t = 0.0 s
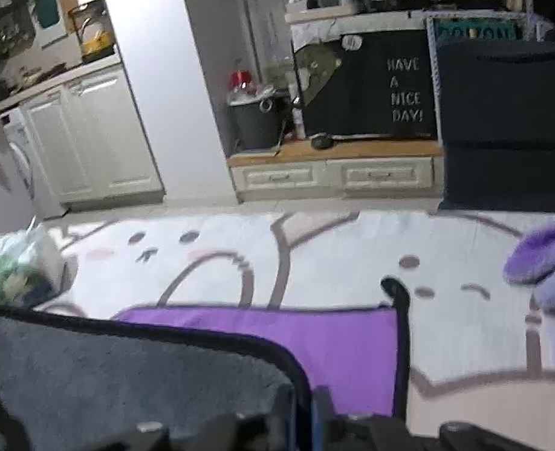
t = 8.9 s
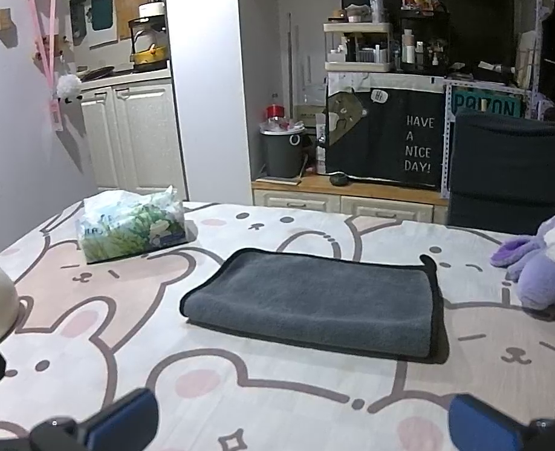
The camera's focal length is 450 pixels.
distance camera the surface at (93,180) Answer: Around 57.8 in.
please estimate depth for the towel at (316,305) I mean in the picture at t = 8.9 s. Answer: Around 21.1 in.
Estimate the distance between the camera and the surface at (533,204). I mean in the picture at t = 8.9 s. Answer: Around 48.3 in.
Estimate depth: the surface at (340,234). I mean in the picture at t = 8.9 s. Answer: Around 28.8 in.
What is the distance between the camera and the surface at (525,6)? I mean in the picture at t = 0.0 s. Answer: Around 56.7 in.
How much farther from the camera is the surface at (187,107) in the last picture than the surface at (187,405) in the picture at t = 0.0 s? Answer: 91.1 in.
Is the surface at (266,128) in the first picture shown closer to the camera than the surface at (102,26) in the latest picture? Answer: Yes.
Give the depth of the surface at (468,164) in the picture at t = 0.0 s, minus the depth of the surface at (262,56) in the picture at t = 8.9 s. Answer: -55.6 in.
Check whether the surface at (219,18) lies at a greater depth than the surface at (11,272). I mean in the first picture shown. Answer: Yes.
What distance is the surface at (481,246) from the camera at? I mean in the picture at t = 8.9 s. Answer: Around 26.3 in.
